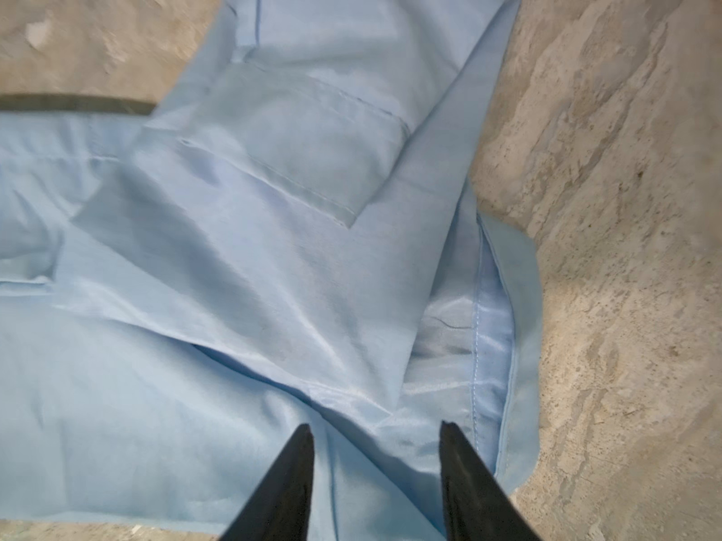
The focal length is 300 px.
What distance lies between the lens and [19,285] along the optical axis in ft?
0.59

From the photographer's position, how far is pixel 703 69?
0.498 ft

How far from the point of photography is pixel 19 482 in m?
0.21

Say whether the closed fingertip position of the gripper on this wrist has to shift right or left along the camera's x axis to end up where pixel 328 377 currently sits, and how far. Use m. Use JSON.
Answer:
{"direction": "left", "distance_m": 0.020}

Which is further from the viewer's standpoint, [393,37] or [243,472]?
[243,472]

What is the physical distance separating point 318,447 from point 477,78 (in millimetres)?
212

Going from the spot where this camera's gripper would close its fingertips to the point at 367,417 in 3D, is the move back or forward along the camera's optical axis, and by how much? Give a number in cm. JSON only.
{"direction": "forward", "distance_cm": 9.2}

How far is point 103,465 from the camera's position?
200 millimetres

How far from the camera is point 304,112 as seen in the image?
0.13 metres

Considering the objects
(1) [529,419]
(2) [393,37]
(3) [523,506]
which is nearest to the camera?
(2) [393,37]

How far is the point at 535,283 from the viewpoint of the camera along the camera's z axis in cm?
16.4

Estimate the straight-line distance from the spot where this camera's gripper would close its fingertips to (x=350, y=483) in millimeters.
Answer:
98

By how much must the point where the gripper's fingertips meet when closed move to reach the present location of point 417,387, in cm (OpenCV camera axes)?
(3.1, 1.6, 8.7)

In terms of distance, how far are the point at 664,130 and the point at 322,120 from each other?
0.18 meters

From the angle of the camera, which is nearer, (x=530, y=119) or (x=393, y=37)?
(x=393, y=37)

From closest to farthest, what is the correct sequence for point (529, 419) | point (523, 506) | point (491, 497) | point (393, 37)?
point (491, 497), point (393, 37), point (529, 419), point (523, 506)

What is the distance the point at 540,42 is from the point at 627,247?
11.8 cm

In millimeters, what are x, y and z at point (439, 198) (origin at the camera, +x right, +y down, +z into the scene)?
(43, -37, 162)

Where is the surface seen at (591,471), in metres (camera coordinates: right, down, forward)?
(0.138, 0.113, 0.176)

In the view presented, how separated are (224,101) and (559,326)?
0.21 m

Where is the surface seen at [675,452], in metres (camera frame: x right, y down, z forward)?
(0.183, 0.099, 0.169)

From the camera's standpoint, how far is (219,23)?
0.18m

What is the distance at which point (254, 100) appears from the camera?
0.14 meters

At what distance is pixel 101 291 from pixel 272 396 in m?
0.10

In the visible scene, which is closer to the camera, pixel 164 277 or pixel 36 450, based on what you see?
pixel 164 277

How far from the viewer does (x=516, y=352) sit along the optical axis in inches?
6.20

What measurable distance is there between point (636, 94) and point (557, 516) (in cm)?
23.4
